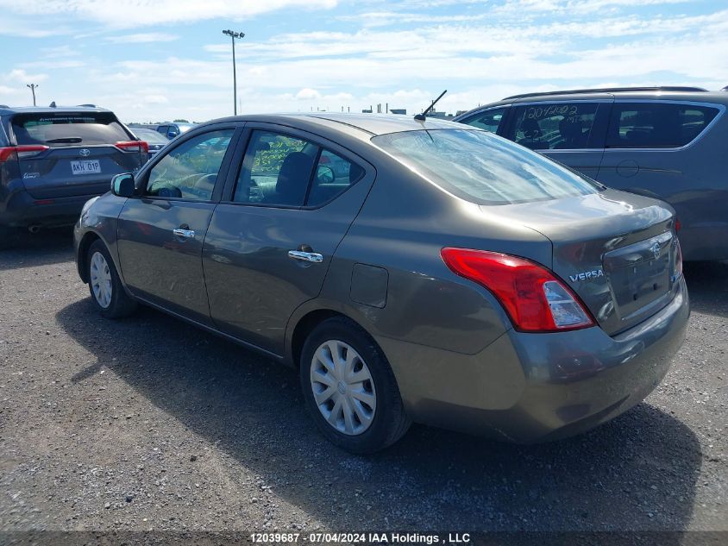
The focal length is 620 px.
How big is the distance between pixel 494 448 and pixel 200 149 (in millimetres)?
2550

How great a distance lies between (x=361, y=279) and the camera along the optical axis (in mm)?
2742

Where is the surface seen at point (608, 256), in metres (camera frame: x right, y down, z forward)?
(0.99, -0.07, 2.51)

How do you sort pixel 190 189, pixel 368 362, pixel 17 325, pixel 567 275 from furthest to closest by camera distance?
1. pixel 17 325
2. pixel 190 189
3. pixel 368 362
4. pixel 567 275

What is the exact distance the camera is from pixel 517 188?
3.01 meters

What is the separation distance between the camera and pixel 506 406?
2.40 metres

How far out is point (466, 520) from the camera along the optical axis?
255cm

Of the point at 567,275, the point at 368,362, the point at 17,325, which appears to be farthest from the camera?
the point at 17,325

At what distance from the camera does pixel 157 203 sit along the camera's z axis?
4153mm

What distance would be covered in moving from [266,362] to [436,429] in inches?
54.5

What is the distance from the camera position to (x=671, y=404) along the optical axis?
3.49m

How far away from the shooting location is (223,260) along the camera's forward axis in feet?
11.5

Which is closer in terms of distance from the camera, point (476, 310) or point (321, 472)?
point (476, 310)

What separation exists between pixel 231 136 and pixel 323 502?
7.18 ft

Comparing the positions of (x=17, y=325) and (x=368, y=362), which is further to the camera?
(x=17, y=325)

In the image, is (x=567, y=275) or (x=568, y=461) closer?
(x=567, y=275)

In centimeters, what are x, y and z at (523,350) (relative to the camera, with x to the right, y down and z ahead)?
(59, 29, 231)

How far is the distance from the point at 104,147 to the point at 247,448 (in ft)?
19.2

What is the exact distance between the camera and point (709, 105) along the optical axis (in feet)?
17.4

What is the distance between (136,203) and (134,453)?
1953mm

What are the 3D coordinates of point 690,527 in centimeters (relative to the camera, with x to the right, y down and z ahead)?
(130, 102, 248)

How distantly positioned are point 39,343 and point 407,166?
125 inches

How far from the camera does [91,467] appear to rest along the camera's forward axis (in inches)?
116
